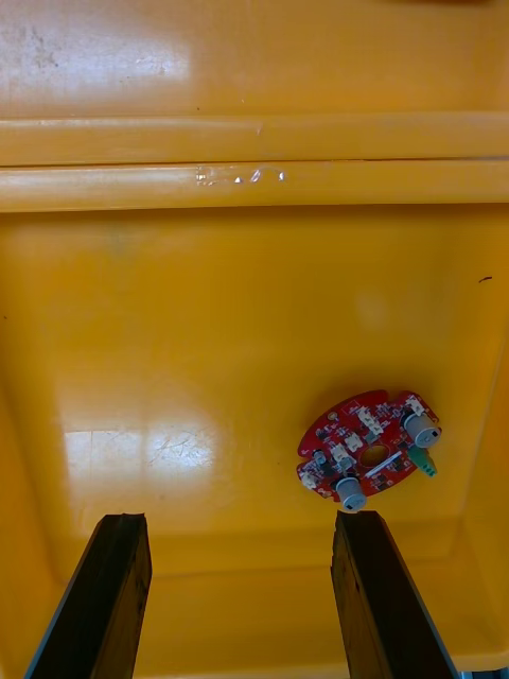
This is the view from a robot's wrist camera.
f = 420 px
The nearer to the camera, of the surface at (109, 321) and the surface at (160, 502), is the surface at (109, 321).
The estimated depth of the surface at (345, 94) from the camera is 19.8 cm.
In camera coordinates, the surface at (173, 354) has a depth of 24.1 cm.
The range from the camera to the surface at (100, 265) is 22.0 cm.
